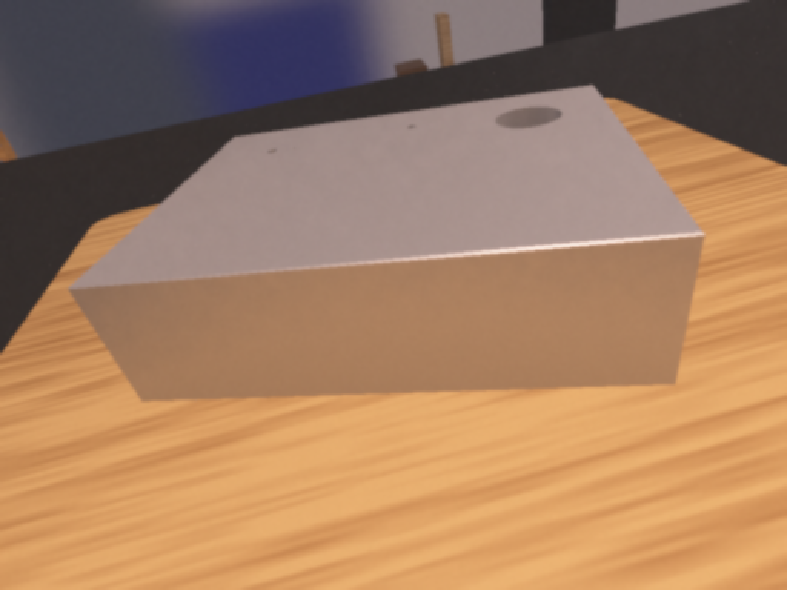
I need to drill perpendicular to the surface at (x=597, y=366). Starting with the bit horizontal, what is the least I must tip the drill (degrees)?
0°
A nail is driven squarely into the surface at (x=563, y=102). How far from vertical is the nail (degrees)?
1°
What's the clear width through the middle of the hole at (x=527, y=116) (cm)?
3.2 cm
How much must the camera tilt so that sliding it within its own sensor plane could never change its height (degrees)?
56°
